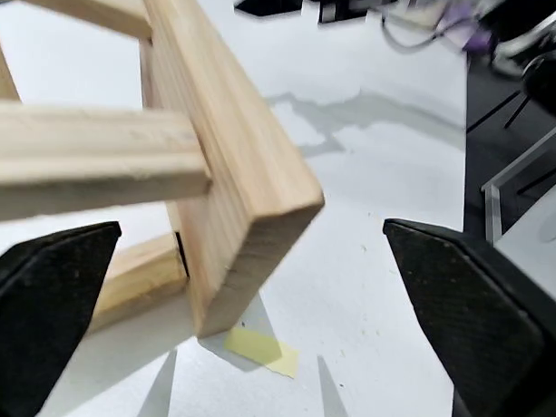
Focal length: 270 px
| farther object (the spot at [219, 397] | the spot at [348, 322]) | the spot at [348, 322] |
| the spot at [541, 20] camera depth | 25.2cm |
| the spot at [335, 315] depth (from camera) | 19.9cm |
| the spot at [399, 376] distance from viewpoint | 17.9cm |
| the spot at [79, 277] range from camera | 7.4cm |
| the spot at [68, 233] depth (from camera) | 8.0cm |
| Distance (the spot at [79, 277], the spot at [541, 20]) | 38.9cm |
